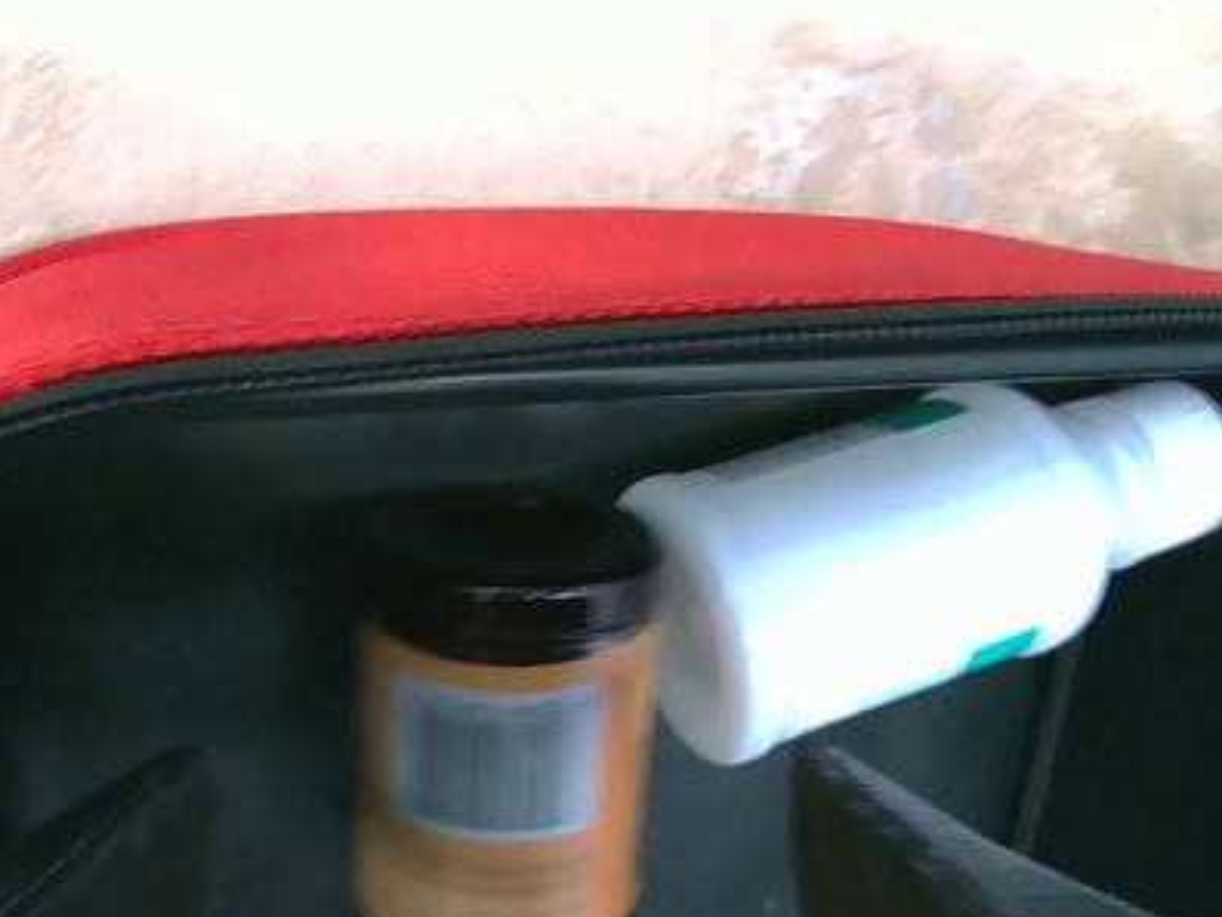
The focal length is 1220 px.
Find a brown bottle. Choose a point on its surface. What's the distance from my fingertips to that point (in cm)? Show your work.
Where the fingertips would meet: pixel (500, 777), depth ≈ 14.9 cm
Brown bottle: pixel (510, 640), depth ≈ 15.9 cm
Ahead = object depth − fingertip depth = 15.9 − 14.9 = 1.0 cm
Right of the fingertips ≈ 0.1 cm
Down from the fingertips ≈ -1.7 cm
Total distance = √(ahead² + right² + down²) = √(1.0² + 0.1² + (-1.7)²) = 2.0 cm
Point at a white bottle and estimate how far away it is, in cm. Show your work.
Position in the image: (853, 566)
Opposite edges: (901, 411), (978, 666)
Apparent size = √((978 − 901)² + (666 − 411)²) = 266 px
Physical size ≈ 4.1 cm
Depth = focal length × physical size ÷ apparent size = 1220 × 4.1 ÷ 266 = 18.8 cm
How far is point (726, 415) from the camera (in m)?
0.202
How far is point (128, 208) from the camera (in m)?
0.168
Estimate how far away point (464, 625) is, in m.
0.159
